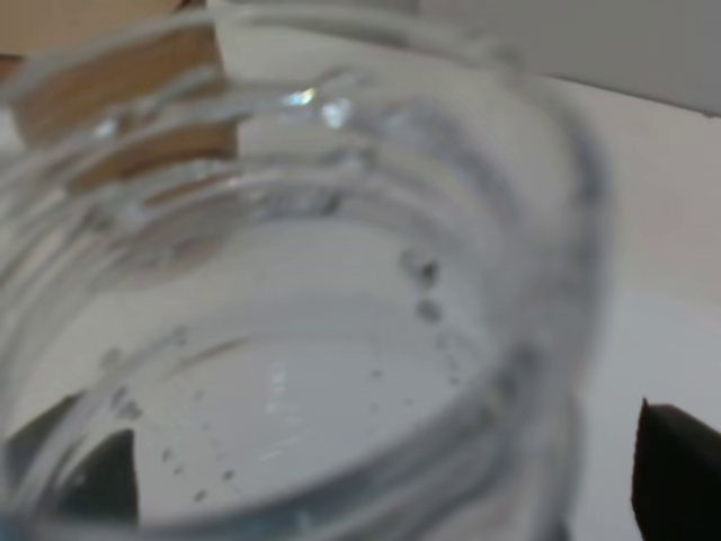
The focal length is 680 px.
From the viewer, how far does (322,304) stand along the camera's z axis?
24.1 cm

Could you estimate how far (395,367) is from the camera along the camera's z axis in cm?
22.4

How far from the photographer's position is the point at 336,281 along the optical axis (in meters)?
0.248
